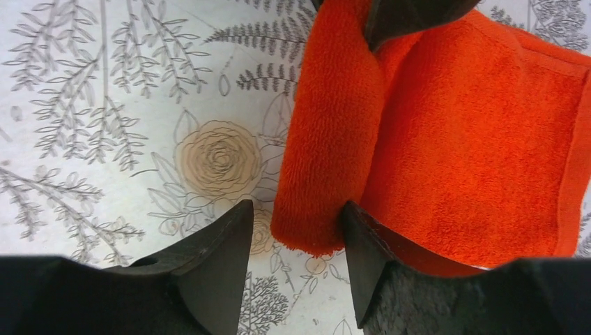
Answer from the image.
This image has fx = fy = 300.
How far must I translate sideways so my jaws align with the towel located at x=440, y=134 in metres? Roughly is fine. 0.07 m to the right
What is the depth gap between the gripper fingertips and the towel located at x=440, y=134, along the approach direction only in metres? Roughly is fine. roughly 0.03 m
